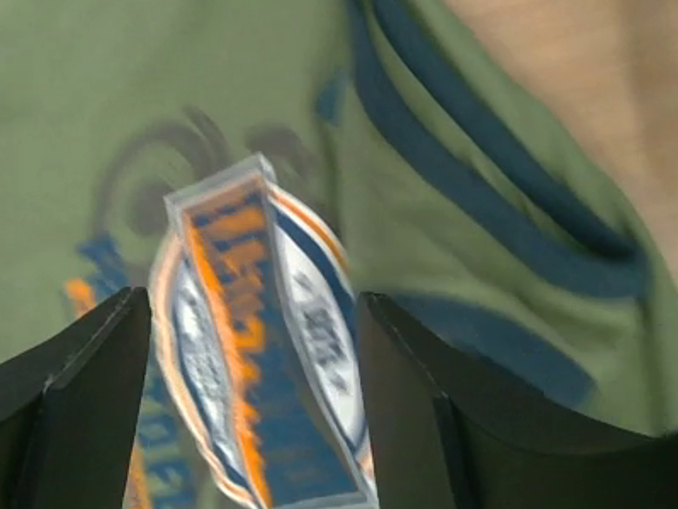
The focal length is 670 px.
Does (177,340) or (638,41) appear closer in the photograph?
(638,41)

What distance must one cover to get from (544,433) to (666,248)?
23.5cm

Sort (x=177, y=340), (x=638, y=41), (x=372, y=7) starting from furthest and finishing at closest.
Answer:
1. (x=177, y=340)
2. (x=372, y=7)
3. (x=638, y=41)

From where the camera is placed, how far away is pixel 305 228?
324 millimetres

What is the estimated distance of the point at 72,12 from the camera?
359mm

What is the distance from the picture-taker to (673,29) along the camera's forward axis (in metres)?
0.273

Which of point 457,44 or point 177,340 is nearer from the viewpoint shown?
point 457,44

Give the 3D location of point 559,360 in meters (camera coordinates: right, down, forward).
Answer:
(0.091, 0.044, 0.291)

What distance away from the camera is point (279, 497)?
0.337 meters

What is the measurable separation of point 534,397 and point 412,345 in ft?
0.077

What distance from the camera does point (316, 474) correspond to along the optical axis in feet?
1.081

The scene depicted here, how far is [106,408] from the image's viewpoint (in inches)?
4.25

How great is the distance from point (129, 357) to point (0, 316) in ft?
1.016

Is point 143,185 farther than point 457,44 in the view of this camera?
Yes

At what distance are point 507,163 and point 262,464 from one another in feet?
0.615

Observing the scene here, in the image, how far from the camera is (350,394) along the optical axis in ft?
1.048

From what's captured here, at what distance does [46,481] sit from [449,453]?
4.9 centimetres

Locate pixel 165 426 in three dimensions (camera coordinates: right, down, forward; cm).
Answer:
(-9.4, 9.3, 35.6)

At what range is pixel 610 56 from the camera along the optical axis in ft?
0.920

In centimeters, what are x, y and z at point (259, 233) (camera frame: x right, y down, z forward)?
(-4.0, -1.1, 33.1)

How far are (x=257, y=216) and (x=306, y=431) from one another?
10.8cm

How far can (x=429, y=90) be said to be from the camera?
0.988ft

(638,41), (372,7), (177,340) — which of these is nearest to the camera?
(638,41)
